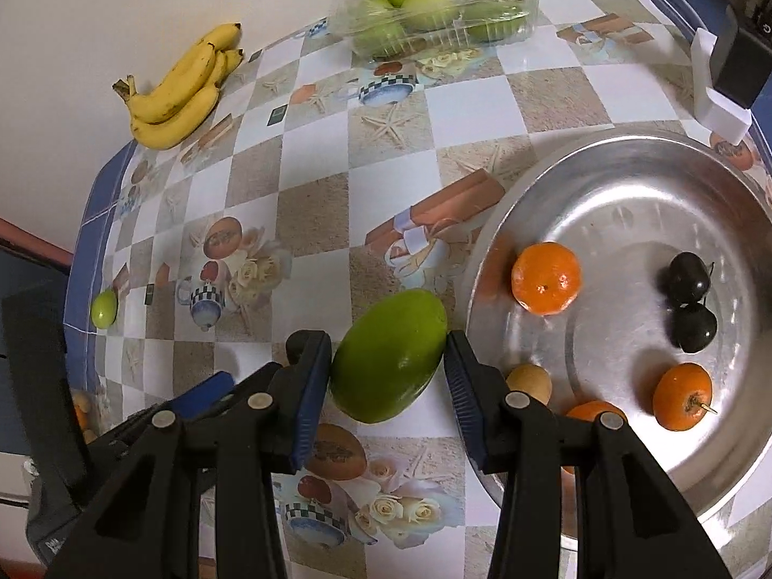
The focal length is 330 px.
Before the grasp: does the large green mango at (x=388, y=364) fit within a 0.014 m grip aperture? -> no
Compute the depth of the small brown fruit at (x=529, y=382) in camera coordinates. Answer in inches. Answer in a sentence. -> The estimated depth of the small brown fruit at (x=529, y=382) from the camera is 5.5 in.
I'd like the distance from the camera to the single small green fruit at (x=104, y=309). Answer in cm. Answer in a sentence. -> In this image, the depth of the single small green fruit at (x=104, y=309) is roughly 31.0 cm.
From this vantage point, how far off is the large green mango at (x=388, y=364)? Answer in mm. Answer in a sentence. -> The depth of the large green mango at (x=388, y=364) is 105 mm.
